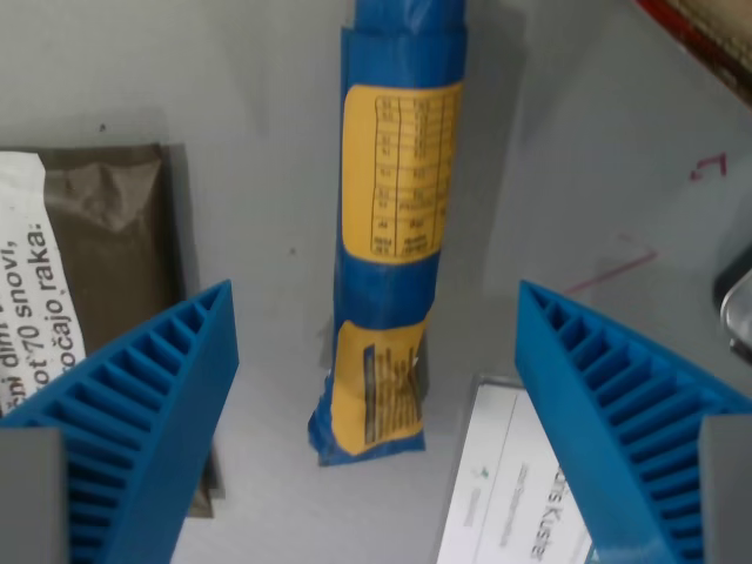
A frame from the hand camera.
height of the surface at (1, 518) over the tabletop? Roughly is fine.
Its height is 6 inches.
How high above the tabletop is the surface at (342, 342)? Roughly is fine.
Its height is 1 inch.
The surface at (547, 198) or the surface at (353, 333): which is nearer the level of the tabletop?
It's the surface at (547, 198).
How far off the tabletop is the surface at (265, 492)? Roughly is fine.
It's 0 inches up.
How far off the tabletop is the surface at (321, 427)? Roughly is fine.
Its height is 1 inch.
